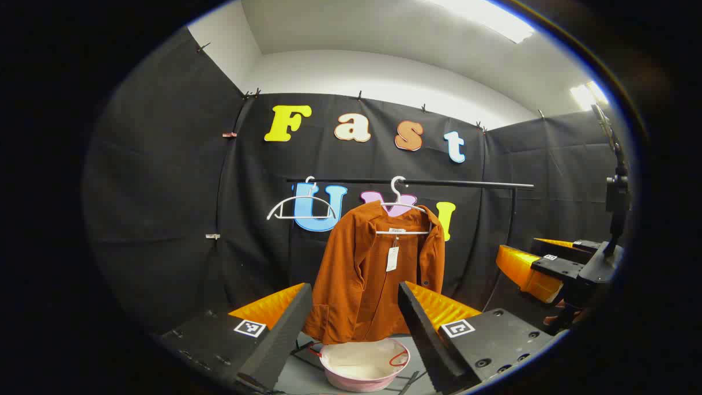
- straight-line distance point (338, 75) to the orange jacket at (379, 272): 173 centimeters
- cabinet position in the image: Not found
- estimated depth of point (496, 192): 99 centimeters
